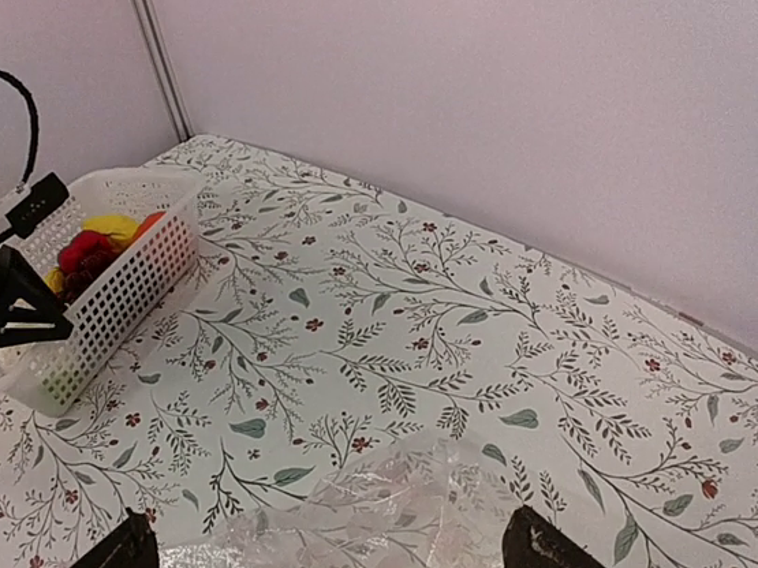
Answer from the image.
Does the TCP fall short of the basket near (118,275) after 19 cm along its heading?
Yep
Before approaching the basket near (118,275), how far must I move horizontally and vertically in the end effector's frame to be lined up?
Left by 21.1 cm, down by 8.0 cm
